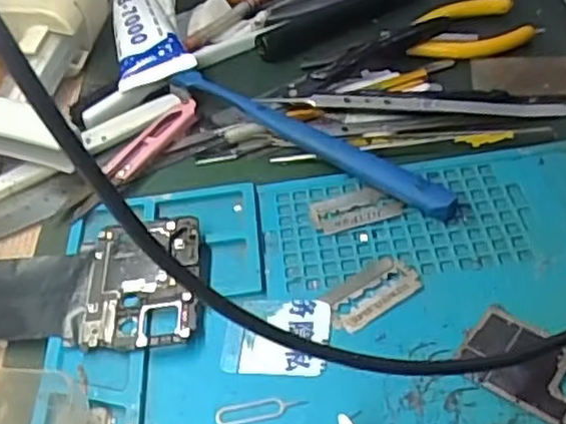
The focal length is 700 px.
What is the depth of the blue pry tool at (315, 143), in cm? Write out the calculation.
Opposite edges: (185, 73), (455, 210)
Actual size across the line of sight ≈ 15.2 cm
Apparent size = √((455 − 185)² + (210 − 73)²) = 303 px
Distance from the camera = focal length × actual size ÷ apparent size = 700 × 15.2 ÷ 303 = 35.1 cm
